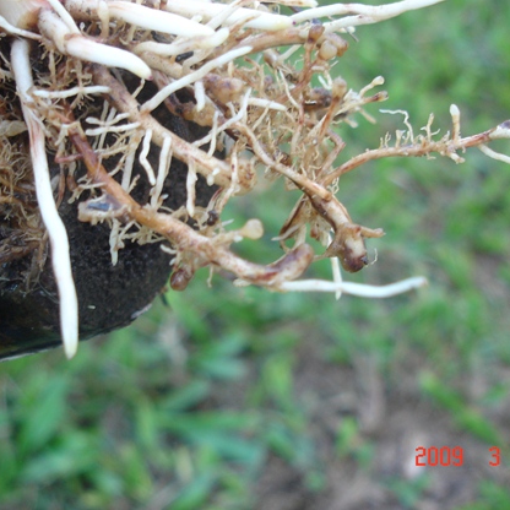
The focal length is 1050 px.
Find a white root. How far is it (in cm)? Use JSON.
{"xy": [48, 201], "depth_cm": 23.0}
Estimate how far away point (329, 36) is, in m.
0.242
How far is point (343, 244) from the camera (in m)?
0.239
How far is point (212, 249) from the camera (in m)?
0.231
